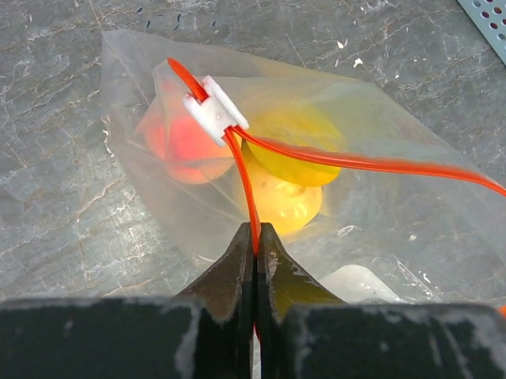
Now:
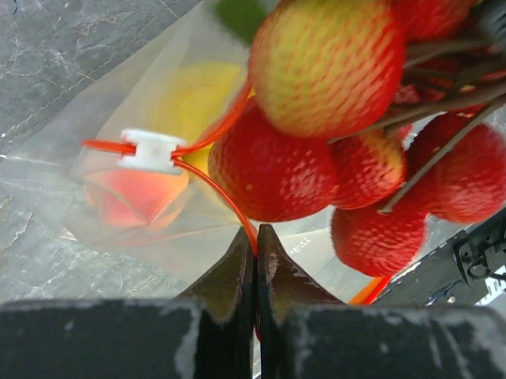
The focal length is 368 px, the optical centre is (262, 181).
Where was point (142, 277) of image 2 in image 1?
hidden
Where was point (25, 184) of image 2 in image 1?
[137, 169]
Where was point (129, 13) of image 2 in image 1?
[263, 49]
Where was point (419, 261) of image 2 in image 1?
hidden
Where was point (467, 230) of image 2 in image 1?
out of view
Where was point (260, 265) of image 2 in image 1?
on the gripper
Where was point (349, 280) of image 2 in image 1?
hidden
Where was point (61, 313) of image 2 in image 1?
on the gripper
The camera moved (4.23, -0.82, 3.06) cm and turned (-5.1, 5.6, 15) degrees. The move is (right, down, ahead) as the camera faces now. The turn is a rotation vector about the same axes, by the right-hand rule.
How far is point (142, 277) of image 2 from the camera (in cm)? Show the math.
Same point in image 1: hidden, so can't triangulate
Depth by eye: about 34.3 cm
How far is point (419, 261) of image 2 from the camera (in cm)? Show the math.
Same point in image 1: hidden, so can't triangulate
Depth by eye: about 45.4 cm
